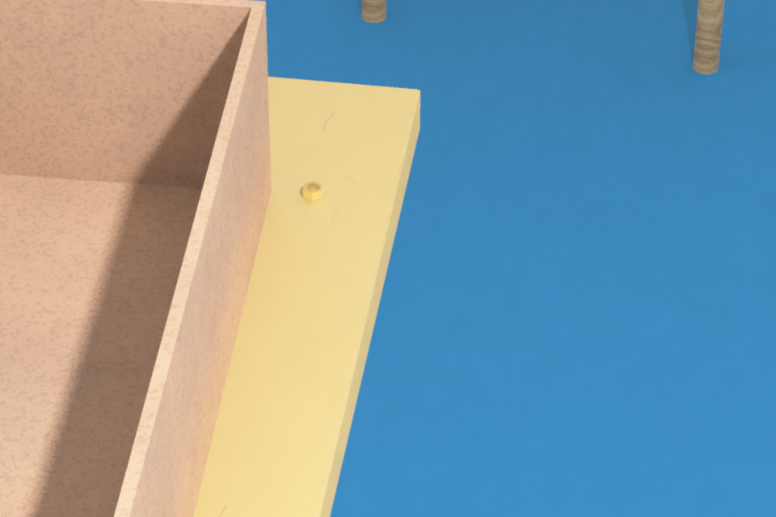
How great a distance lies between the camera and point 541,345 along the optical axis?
106.96 inches

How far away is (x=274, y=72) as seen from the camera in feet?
10.097

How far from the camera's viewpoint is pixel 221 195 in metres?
1.304

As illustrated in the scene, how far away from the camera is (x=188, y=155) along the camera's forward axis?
146.7 centimetres

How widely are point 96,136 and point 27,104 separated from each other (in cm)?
4.0

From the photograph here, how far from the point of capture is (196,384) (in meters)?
1.270

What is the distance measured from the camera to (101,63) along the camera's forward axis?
1.436 metres

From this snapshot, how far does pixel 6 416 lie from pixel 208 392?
105mm

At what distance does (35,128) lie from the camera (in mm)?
1467

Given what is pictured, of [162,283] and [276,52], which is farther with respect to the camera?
[276,52]

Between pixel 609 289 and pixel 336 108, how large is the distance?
50.07 inches

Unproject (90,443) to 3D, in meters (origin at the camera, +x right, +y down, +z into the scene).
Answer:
(-0.141, 0.088, 1.324)

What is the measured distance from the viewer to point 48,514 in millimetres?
1286

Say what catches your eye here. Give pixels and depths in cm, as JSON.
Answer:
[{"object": "nut", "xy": [312, 187], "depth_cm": 148.2}]

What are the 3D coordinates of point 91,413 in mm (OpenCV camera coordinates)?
(-142, 74, 1341)

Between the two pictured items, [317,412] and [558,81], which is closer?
[317,412]

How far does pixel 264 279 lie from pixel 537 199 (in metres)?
1.491

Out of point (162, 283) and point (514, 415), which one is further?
point (514, 415)
